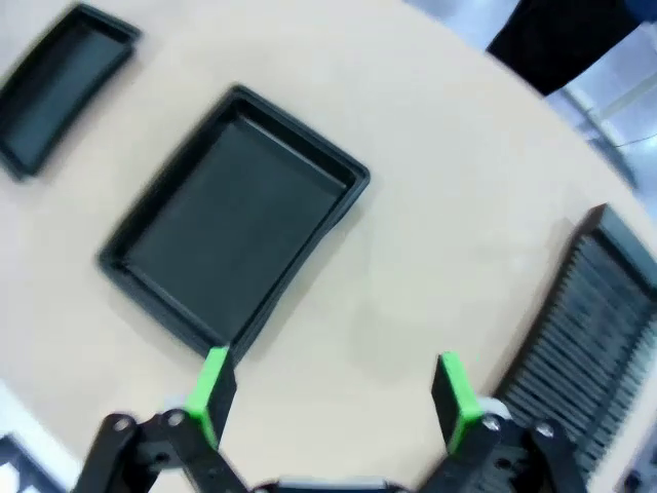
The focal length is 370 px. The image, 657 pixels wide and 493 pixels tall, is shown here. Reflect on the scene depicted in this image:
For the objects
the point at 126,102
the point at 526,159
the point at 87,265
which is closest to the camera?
the point at 87,265

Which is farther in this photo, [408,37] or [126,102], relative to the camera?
[408,37]

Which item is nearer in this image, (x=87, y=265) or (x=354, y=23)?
(x=87, y=265)

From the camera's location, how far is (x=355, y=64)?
32.1cm

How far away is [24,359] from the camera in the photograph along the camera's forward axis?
25.6 cm

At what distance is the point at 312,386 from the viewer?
0.919 ft

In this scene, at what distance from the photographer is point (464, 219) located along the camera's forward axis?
30.9cm

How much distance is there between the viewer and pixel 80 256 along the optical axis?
275mm

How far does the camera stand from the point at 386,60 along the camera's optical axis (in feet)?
1.07

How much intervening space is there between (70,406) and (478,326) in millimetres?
377

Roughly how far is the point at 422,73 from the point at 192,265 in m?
0.28

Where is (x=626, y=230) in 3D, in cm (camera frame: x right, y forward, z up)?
(29.5, 27.7, 2.5)

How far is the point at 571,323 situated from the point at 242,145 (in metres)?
0.34

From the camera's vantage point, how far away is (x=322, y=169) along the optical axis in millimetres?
300

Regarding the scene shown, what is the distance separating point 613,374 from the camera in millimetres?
282

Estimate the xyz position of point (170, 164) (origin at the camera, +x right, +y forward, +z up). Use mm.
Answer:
(-122, 262, 71)

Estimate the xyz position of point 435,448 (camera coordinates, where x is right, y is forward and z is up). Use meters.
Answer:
(0.094, 0.281, -0.167)

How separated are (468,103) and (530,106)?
82mm

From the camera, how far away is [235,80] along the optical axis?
0.31 metres

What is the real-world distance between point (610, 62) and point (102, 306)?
243.2 cm

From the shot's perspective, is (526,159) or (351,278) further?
(526,159)

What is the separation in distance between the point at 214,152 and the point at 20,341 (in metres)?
0.27

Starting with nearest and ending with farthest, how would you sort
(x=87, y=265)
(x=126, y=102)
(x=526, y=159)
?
(x=87, y=265)
(x=126, y=102)
(x=526, y=159)
